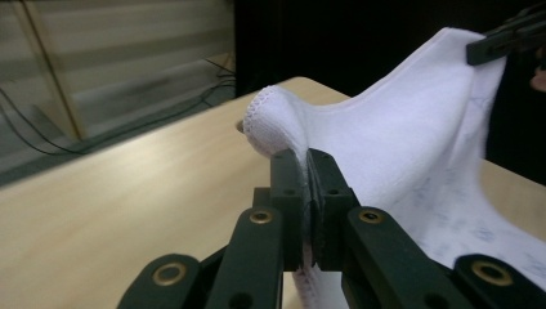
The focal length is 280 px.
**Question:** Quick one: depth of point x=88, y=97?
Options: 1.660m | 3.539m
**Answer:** 1.660m

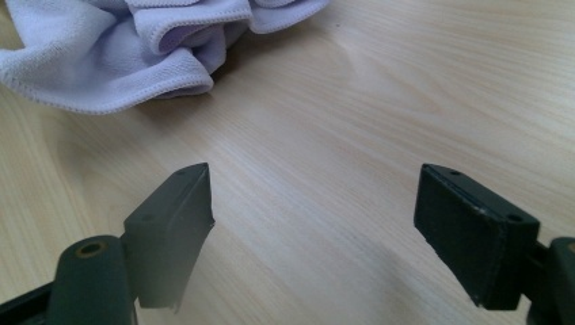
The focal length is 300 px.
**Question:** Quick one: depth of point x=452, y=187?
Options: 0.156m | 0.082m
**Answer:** 0.082m

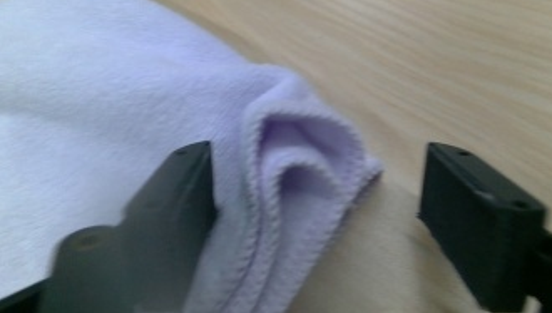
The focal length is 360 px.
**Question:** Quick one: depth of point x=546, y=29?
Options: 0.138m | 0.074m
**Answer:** 0.138m

